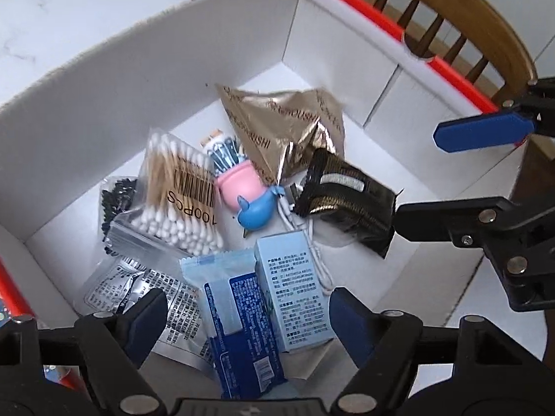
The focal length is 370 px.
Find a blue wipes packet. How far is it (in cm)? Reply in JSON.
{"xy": [237, 325], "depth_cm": 20.4}
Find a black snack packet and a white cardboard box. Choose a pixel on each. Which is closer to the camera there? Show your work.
Black snack packet: pixel (342, 195), depth ≈ 23.9 cm
White cardboard box: pixel (23, 175), depth ≈ 18.2 cm
Depths: 18.2 < 23.9
Closer to the camera: white cardboard box
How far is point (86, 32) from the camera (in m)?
0.319
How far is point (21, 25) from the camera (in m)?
0.316
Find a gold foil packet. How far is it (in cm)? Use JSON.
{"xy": [281, 128], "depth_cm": 25.9}
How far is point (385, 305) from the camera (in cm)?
22.9
